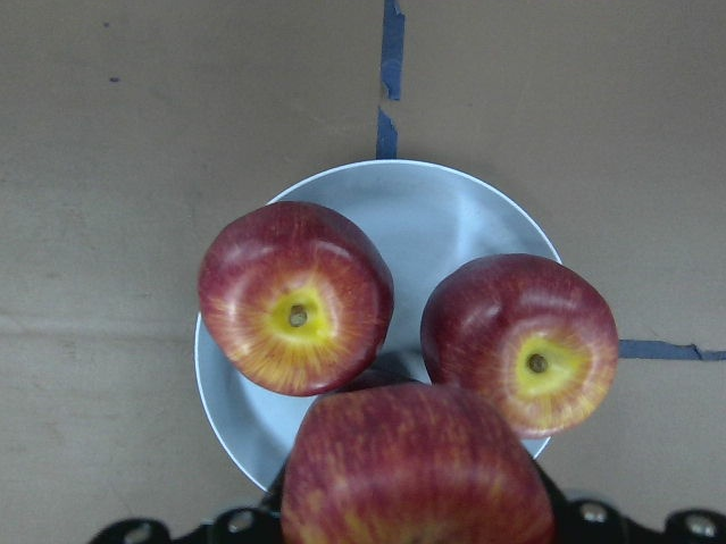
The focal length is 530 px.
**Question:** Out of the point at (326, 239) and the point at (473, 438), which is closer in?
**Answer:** The point at (473, 438)

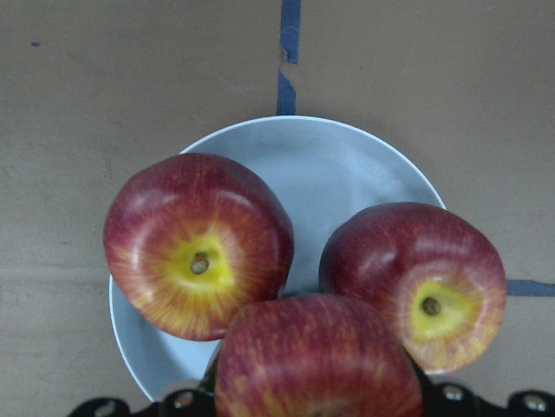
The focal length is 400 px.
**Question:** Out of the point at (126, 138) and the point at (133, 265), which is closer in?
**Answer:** The point at (133, 265)

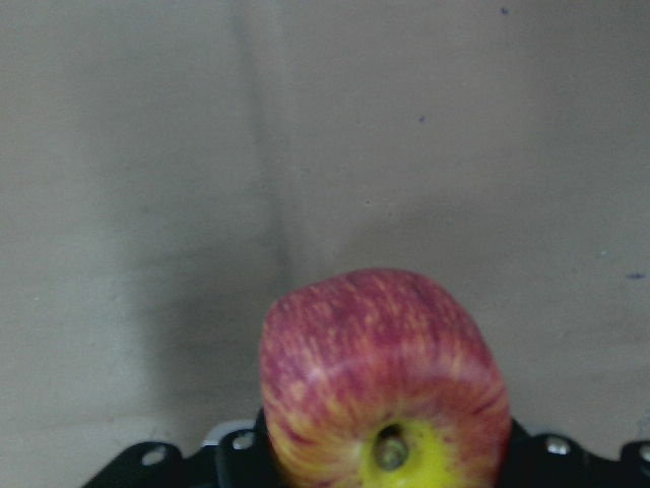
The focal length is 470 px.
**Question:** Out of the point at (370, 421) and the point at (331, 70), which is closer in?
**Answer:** The point at (370, 421)

